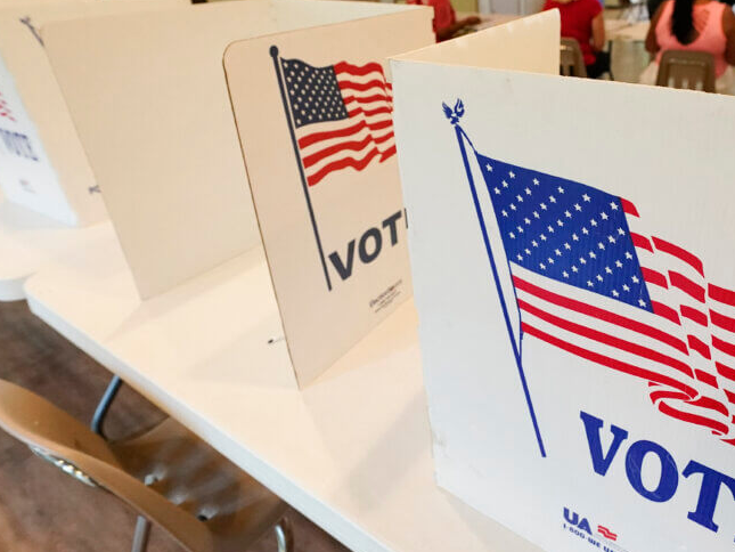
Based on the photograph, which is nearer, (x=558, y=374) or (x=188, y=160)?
(x=558, y=374)

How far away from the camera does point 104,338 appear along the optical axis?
119cm

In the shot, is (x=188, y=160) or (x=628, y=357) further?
(x=188, y=160)

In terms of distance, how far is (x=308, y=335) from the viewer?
0.95 m

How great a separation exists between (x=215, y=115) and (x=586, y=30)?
97.7 inches

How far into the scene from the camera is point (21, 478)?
1.98 meters

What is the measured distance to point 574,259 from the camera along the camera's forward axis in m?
0.46

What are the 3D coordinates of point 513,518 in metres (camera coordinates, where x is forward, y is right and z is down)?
(0.69, 0.19, 0.30)

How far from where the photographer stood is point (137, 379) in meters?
1.10

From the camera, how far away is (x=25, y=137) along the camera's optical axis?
148 centimetres

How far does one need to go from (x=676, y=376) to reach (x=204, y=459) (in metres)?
1.18

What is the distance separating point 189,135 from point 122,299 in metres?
0.37

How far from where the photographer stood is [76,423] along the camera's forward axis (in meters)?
1.30

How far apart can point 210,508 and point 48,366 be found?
1400 mm

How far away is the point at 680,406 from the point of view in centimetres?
45

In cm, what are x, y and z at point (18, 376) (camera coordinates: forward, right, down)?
(237, -121, 34)

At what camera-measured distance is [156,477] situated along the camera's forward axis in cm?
138

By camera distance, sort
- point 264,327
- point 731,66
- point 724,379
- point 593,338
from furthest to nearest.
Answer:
1. point 731,66
2. point 264,327
3. point 593,338
4. point 724,379

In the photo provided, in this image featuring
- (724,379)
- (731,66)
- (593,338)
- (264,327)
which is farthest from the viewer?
(731,66)

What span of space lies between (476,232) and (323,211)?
42 centimetres

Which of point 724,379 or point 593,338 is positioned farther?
point 593,338

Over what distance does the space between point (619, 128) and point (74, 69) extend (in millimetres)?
953

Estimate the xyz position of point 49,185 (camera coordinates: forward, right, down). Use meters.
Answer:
(1.55, -0.76, -0.24)
